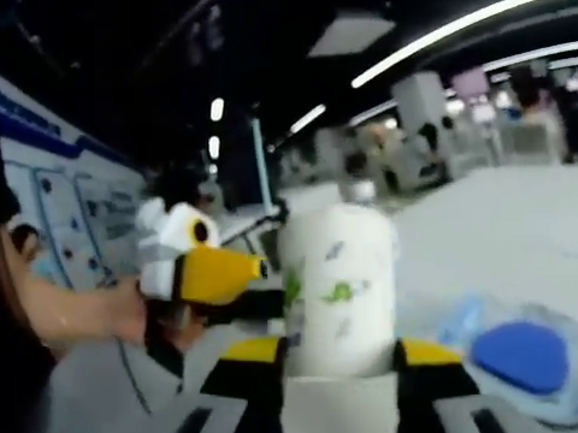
Operator: Let me know the depth of the spot at pixel column 313, row 54.
Robot: 3.10 meters
Operator: Let me know the depth of the spot at pixel column 310, row 253.
Robot: 0.12 meters
Operator: Let me know the depth of the spot at pixel column 422, row 27.
Robot: 2.80 meters
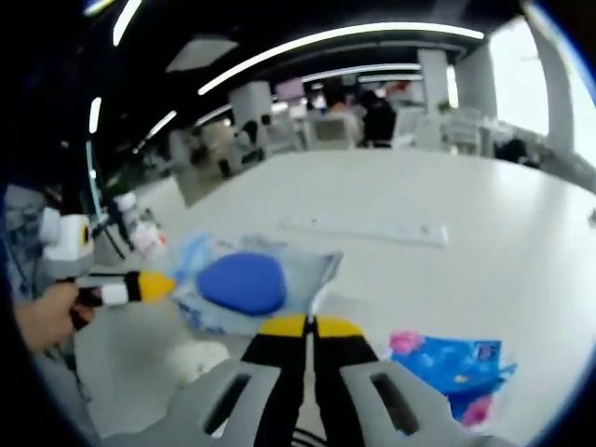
Operator: Let me know the depth of the spot at pixel column 219, row 159.
Robot: 4.20 meters
Operator: Let me know the depth of the spot at pixel column 270, row 137.
Robot: 2.50 meters
Operator: Let me know the depth of the spot at pixel column 330, row 245.
Robot: 0.30 meters
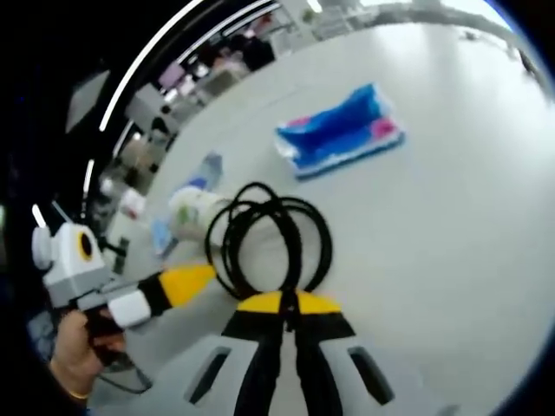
Operator: Let me know the depth of the spot at pixel column 257, row 172.
Robot: 0.24 meters
Operator: Let me know the depth of the spot at pixel column 349, row 135.
Robot: 0.18 meters
Operator: Let me know the depth of the spot at pixel column 400, row 155.
Robot: 0.15 meters
